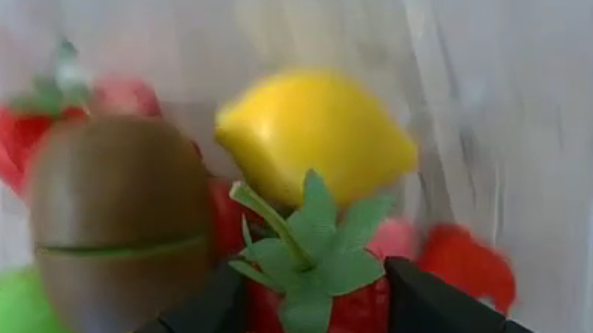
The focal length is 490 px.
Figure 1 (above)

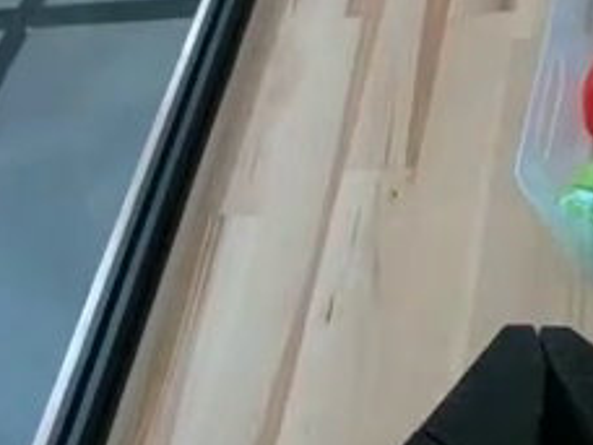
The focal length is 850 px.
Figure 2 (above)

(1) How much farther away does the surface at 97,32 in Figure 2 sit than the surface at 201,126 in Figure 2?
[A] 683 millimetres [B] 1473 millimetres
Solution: B
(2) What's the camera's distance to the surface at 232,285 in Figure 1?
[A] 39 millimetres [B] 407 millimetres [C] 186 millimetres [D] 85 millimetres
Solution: D
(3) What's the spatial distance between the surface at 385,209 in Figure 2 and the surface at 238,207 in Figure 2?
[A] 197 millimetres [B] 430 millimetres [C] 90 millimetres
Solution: C
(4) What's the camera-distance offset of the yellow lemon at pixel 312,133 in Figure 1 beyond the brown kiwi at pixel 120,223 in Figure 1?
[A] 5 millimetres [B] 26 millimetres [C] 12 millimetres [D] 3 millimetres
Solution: B
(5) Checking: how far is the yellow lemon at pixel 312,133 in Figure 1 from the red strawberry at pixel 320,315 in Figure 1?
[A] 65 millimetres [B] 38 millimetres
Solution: A
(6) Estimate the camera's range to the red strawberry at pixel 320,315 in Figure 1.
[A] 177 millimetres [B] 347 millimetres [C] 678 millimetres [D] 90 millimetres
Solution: D
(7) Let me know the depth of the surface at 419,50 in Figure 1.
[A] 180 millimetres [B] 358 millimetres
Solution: A
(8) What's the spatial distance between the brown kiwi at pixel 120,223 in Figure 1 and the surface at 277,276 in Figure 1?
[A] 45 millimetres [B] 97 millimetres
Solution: A
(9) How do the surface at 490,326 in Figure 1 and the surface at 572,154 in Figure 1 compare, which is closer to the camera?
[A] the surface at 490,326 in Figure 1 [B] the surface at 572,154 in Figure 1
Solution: A
